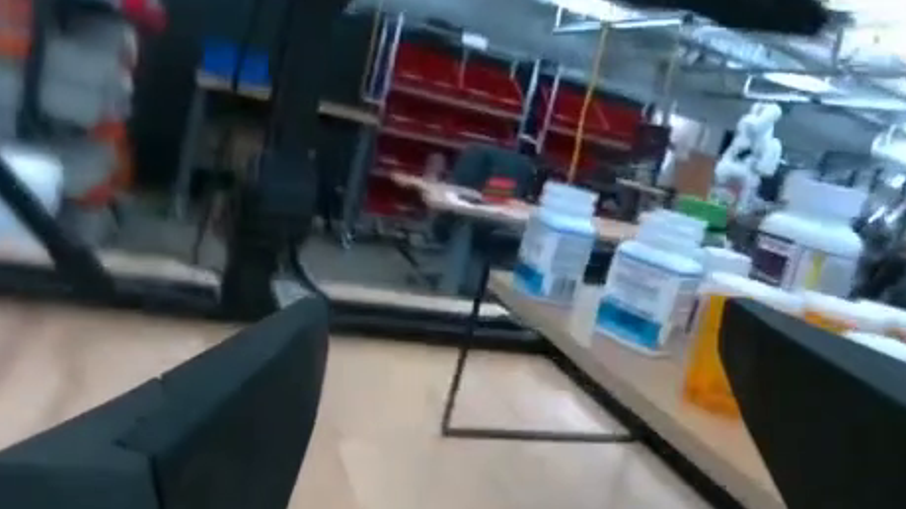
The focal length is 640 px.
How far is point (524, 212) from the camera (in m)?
2.788
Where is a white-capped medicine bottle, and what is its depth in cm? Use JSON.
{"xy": [557, 245], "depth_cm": 44.9}
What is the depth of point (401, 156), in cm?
459.0
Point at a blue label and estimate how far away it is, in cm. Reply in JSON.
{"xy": [622, 324], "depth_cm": 39.4}
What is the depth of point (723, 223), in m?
0.508
